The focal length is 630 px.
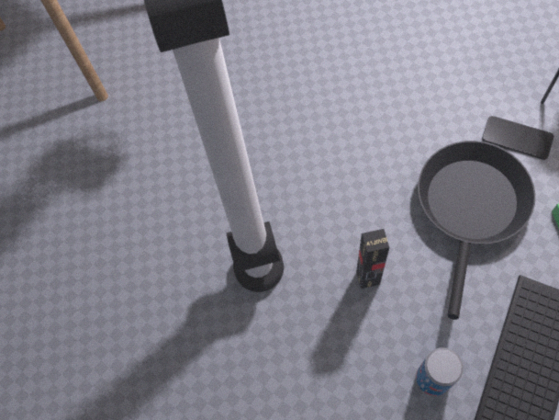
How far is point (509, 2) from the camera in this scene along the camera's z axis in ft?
5.125

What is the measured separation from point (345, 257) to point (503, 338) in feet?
1.130

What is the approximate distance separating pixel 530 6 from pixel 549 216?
56.9cm

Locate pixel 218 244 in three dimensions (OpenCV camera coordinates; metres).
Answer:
(-0.132, 0.075, 1.343)

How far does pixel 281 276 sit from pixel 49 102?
73.3cm

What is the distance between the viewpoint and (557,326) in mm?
1208

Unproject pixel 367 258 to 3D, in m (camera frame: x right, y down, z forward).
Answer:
(0.157, 0.087, 1.120)

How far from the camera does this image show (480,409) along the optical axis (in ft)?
3.799

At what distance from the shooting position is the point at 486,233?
130.9cm

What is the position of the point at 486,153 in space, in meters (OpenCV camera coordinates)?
(0.451, -0.124, 1.362)

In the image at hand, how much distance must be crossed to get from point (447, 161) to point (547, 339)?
421 mm

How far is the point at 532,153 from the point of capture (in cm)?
137.4

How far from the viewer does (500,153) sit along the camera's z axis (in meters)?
1.348

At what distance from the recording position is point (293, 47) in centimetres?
154.9

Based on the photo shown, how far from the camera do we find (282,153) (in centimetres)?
142.7

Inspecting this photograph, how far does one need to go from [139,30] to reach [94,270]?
64.6 cm

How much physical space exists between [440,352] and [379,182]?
0.422 meters

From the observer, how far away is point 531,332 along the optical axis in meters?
1.207
